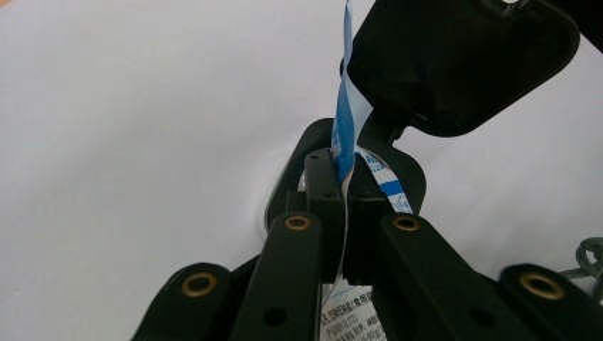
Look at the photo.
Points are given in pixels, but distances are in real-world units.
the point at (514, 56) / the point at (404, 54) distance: 40 millimeters
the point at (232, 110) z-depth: 238 millimeters
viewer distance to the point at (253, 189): 229 millimeters
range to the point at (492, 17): 109 millimeters
